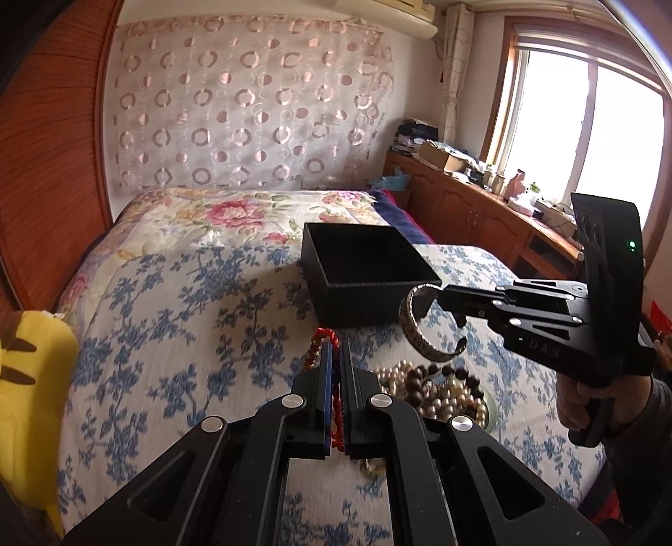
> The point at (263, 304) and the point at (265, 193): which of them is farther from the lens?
The point at (265, 193)
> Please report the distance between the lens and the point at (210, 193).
3.9 ft
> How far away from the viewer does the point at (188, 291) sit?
0.9 ft
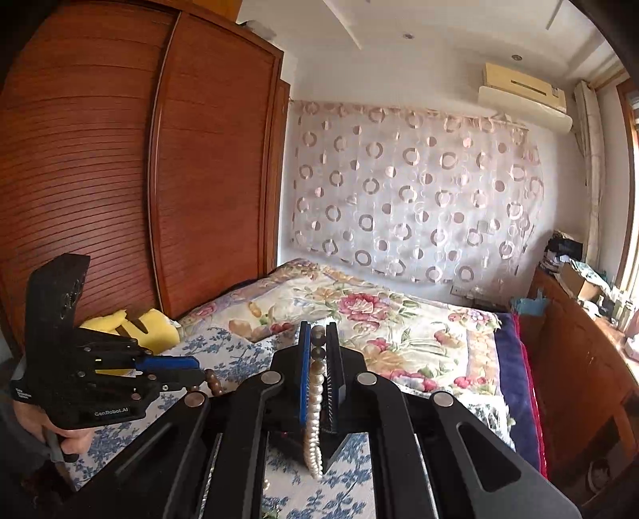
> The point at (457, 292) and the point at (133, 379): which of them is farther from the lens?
The point at (457, 292)
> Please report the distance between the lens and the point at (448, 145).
5.2 ft
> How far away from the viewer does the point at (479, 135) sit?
4.7 ft
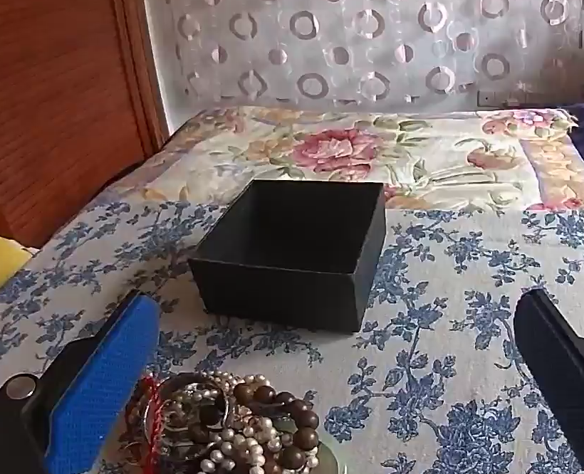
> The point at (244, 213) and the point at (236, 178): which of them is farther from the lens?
The point at (236, 178)
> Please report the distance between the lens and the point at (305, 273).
1.0 ft
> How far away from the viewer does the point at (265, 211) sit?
1.4 ft
